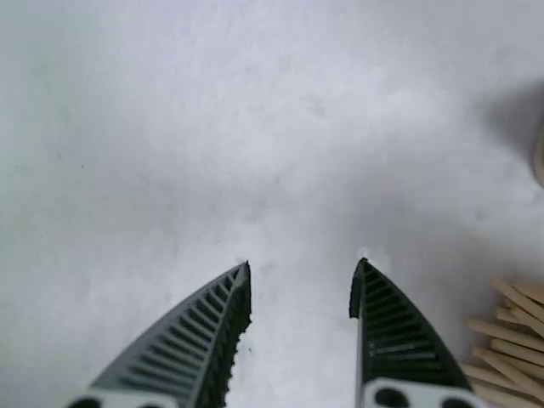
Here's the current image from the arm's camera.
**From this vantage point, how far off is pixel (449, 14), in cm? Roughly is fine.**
18 centimeters.

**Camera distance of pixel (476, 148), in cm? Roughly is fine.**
18 centimeters.

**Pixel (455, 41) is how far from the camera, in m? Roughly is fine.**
0.18 meters.

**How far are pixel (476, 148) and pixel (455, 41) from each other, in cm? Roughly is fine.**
5 centimeters.

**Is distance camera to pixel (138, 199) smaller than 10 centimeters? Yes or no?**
No.

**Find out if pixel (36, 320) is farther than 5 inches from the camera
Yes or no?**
Yes.

